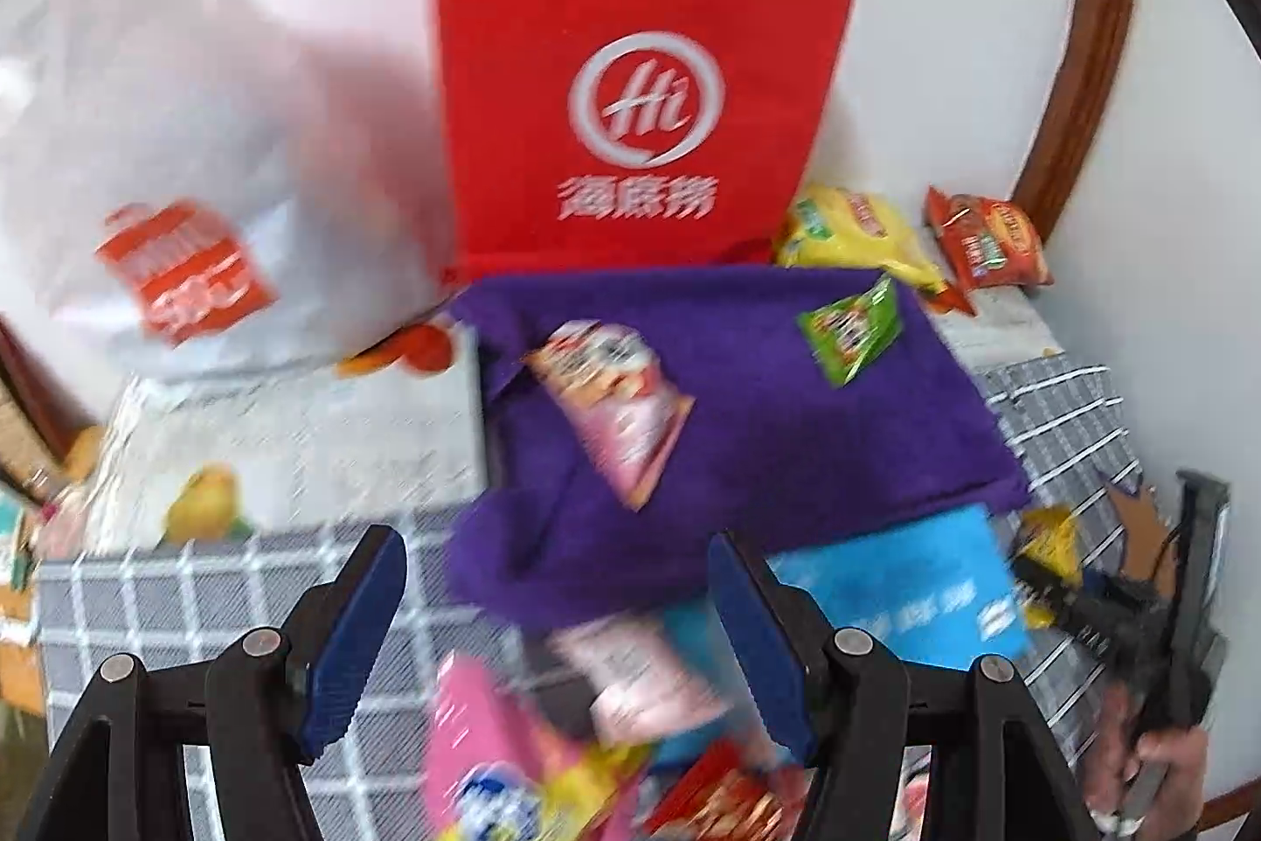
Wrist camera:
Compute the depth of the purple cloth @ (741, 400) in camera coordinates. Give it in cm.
32.3 centimeters from the camera.
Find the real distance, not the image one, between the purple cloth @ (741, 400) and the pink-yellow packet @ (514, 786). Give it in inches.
Looks like 10.0 inches.
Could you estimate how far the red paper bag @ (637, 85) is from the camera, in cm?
It's roughly 25.3 centimeters from the lens.
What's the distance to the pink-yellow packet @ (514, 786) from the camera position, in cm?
Somewhere near 14.4 centimeters.
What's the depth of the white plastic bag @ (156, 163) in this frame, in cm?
Looks like 17.6 centimeters.
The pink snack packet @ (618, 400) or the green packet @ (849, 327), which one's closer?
The pink snack packet is closer to the camera.
